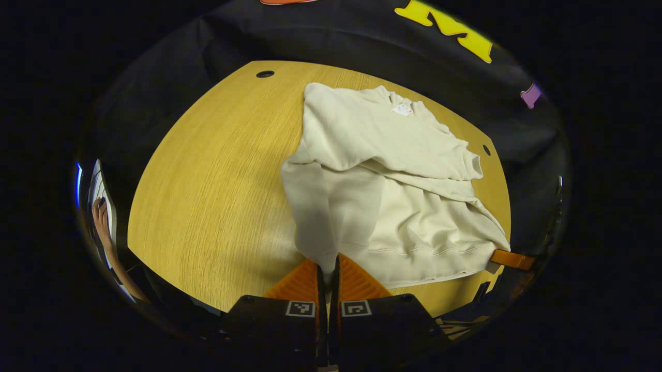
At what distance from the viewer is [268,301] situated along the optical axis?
0.205 ft

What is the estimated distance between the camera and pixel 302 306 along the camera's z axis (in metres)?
0.062

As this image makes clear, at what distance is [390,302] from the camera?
0.061 m
